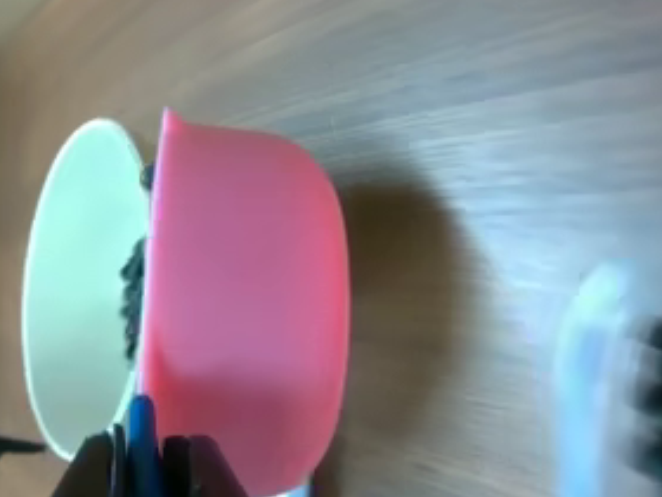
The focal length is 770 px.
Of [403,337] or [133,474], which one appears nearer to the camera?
[133,474]

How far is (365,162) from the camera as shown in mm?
368

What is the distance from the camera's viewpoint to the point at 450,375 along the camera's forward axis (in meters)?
0.322

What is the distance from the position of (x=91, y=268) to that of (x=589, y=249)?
0.915 ft

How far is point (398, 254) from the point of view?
34.7cm

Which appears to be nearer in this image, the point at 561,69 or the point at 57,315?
the point at 561,69

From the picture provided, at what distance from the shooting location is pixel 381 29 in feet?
1.197

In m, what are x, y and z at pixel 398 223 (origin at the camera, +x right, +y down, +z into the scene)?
(0.027, -0.011, 0.349)

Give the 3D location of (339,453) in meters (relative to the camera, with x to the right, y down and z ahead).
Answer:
(0.002, 0.093, 0.367)

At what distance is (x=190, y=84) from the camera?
1.667 ft

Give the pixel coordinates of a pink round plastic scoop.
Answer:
[232, 299]

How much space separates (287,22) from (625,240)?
0.742 feet

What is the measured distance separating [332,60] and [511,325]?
0.164m

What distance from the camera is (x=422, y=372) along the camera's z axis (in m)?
0.333

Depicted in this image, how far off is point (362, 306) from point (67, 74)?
18.73 inches

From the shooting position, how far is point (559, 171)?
0.954 ft

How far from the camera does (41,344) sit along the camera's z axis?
1.404 ft

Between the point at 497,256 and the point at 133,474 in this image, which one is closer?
the point at 133,474
